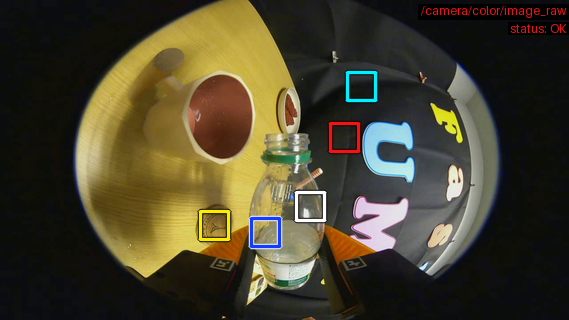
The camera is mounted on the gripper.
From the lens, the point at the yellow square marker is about 246 millimetres away.
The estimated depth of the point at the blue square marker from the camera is 96 millimetres.
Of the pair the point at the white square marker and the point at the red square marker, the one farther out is the point at the red square marker.
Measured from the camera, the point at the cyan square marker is 686 millimetres away.
